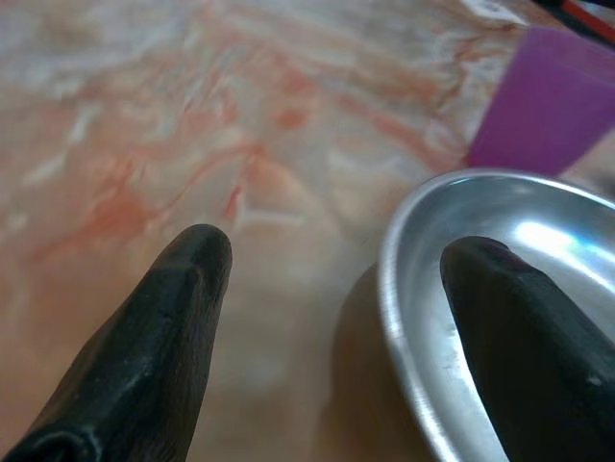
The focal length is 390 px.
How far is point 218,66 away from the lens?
280mm

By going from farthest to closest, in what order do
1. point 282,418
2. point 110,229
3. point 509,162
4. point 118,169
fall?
point 509,162 > point 118,169 > point 110,229 > point 282,418

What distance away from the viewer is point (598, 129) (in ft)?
0.693

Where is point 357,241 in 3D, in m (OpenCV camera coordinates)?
(0.023, 0.005, 0.196)

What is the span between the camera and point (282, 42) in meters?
0.336

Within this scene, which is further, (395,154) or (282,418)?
(395,154)

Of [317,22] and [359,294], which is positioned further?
[317,22]

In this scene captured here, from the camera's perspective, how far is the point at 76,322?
0.137m

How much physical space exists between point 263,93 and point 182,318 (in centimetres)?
23.3

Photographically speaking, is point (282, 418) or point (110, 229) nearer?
point (282, 418)

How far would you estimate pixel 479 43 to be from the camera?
47.6 cm

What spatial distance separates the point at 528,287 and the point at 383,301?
0.066 metres

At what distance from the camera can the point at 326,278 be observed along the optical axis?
17.6cm

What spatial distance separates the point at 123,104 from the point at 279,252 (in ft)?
0.442

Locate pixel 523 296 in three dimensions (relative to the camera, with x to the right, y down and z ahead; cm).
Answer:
(3.9, 1.2, 7.1)

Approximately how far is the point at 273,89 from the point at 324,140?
6.2 cm

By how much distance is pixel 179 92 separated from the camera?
0.247 metres

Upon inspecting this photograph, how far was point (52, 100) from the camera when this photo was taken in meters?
0.214

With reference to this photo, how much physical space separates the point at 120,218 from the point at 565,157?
0.794ft

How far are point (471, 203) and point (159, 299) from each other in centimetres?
17.2

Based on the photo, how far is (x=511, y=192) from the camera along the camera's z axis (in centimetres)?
20.5

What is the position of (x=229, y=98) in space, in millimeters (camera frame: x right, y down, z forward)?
(-55, -87, 256)

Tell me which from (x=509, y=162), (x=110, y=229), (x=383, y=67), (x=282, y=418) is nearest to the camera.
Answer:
(x=282, y=418)
